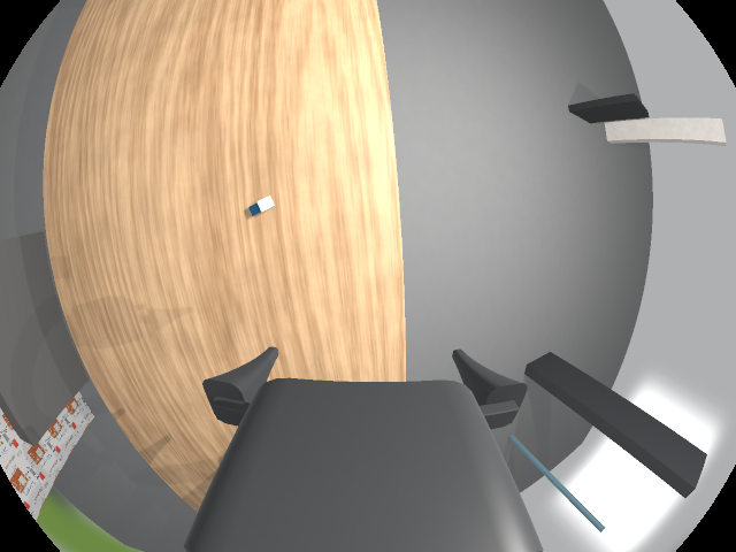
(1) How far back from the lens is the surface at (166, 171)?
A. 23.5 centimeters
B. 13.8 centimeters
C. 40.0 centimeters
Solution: A
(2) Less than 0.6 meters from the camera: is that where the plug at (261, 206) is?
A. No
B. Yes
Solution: B
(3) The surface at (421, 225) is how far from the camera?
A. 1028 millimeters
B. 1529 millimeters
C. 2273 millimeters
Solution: A
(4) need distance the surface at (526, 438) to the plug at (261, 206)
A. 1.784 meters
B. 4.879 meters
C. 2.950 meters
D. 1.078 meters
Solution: C
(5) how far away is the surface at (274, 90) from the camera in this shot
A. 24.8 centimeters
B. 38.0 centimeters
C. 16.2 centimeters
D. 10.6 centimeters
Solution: A
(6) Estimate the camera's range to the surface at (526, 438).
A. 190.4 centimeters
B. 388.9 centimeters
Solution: A
